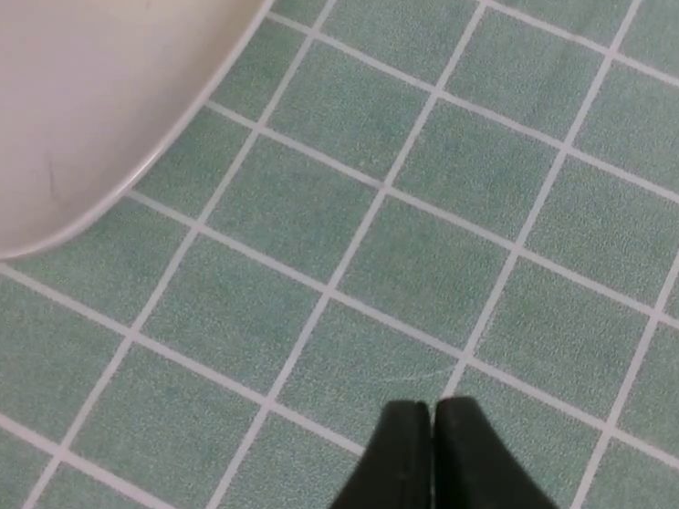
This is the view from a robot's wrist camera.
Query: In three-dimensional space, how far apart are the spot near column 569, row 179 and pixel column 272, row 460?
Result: 12.4 cm.
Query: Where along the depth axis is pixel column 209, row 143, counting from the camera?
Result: 26.6 cm.
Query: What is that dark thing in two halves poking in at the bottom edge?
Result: It looks like the two fingertips of the gripper holding the camera.
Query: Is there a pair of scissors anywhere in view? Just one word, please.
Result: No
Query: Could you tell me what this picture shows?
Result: A green surface with a grid of pale lines is seen from above, with part of a smooth white curved object at the upper left and dark gripper tips at the bottom.
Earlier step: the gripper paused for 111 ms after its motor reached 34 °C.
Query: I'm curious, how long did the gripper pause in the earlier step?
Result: 111 ms
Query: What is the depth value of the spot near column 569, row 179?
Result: 25.4 cm.
